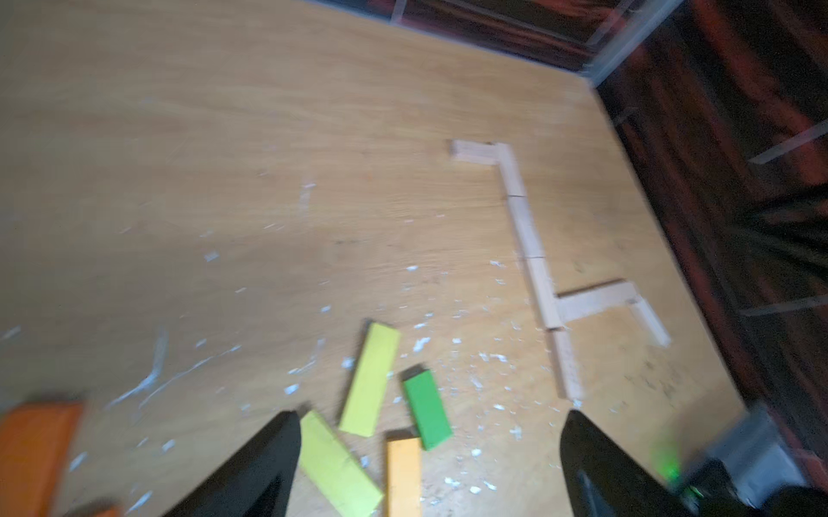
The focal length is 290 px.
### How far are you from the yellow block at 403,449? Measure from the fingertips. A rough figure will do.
0.19 metres.

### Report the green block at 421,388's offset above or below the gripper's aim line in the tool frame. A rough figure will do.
Down 0.14 metres.

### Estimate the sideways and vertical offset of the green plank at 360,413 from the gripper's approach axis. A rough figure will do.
Left 0.05 metres / down 0.13 metres.

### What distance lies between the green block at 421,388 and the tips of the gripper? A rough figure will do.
0.19 metres.

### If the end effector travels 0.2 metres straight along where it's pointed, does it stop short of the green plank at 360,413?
No.

